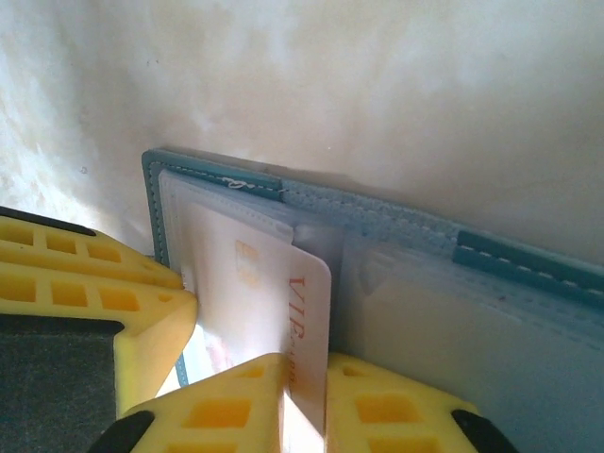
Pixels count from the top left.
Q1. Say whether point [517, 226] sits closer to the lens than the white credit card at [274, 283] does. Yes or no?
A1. Yes

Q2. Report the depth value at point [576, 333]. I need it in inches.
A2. Somewhere near 2.4 in.

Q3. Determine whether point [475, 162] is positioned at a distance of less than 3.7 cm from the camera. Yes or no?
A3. No

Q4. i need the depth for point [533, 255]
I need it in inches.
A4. It's roughly 2.4 in from the lens.

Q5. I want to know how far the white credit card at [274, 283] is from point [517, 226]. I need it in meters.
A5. Approximately 0.052 m.

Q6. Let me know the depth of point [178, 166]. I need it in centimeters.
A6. 11.2 cm.

